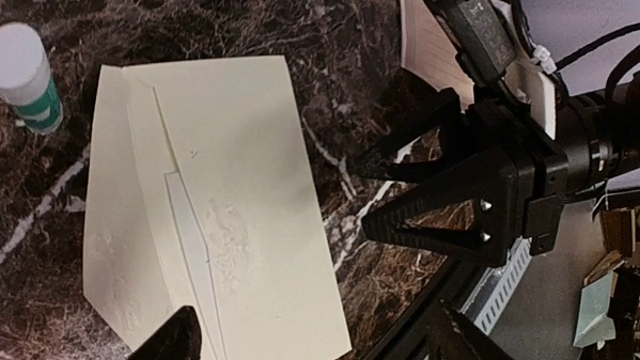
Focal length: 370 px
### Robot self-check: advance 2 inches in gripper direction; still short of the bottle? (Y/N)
N

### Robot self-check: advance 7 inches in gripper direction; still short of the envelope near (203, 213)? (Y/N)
N

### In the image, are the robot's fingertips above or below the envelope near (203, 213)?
below

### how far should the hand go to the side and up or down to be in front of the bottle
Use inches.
3.8 inches to the left, then 2.7 inches up

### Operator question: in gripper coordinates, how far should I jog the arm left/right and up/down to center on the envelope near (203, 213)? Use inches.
2.5 inches to the left, then 1.6 inches down

